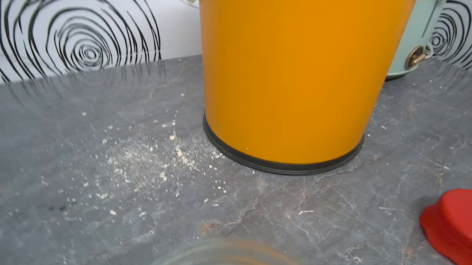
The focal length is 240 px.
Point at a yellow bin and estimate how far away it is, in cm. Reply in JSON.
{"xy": [306, 6], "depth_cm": 18.2}
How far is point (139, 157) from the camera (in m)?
0.30
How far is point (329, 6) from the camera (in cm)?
18.0
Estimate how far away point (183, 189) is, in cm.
26.2
